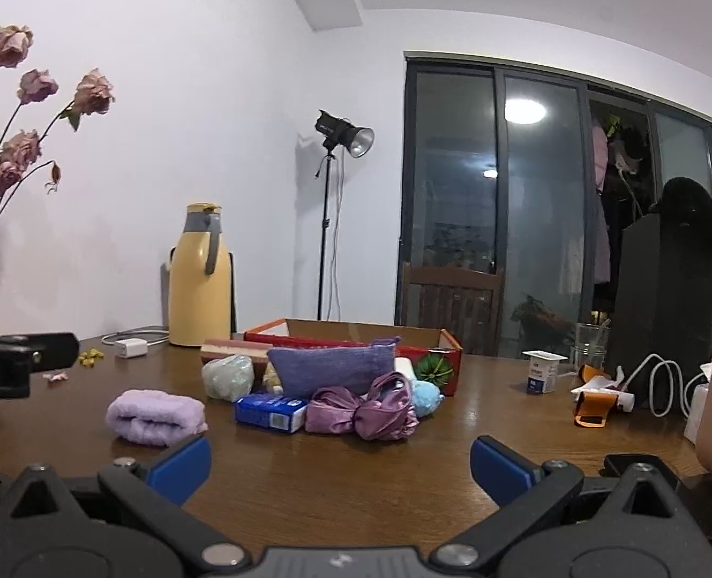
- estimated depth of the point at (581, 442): 0.39m
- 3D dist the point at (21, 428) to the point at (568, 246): 2.54m
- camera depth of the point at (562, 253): 2.18m
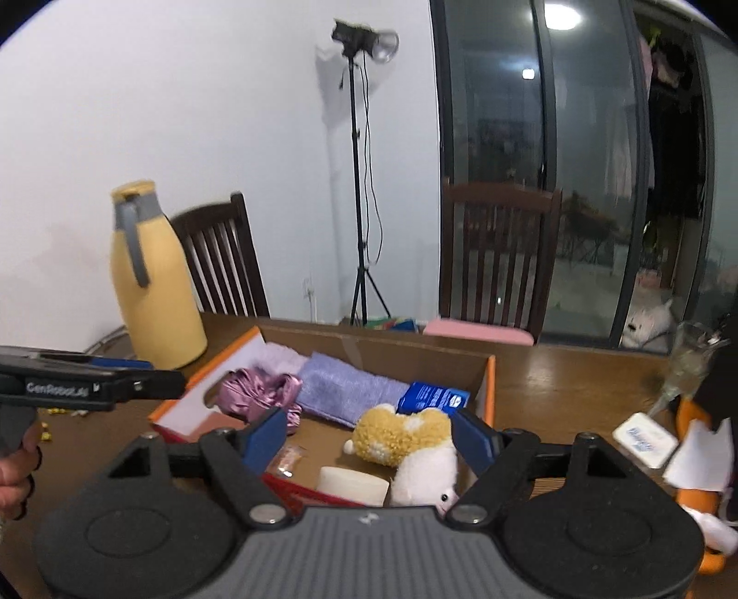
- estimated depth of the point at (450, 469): 0.27m
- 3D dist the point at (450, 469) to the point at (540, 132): 1.86m
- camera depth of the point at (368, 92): 1.46m
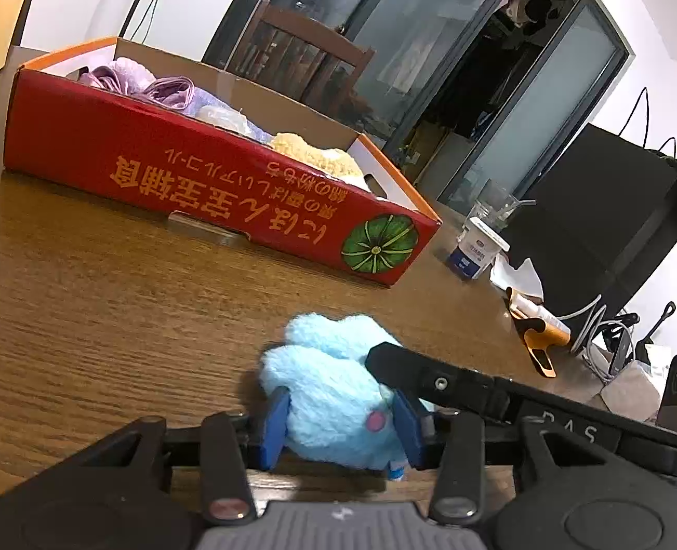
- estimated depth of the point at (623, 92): 2.08m
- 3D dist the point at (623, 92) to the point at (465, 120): 1.39m
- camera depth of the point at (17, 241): 0.15m
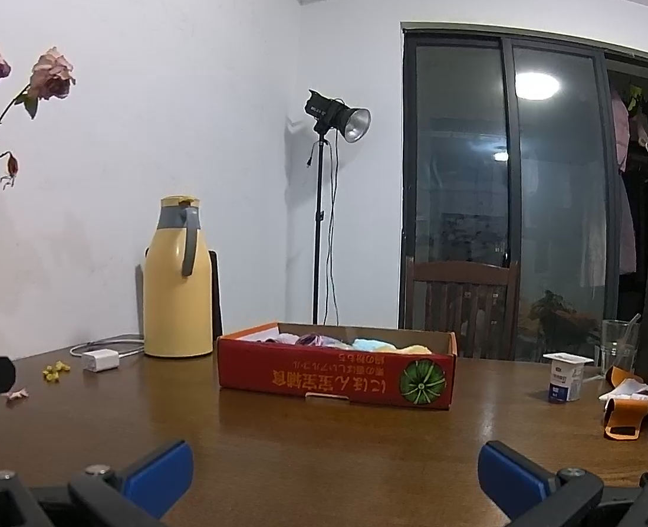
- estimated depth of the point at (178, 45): 1.26m
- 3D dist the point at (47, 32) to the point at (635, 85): 3.18m
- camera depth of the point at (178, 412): 0.48m
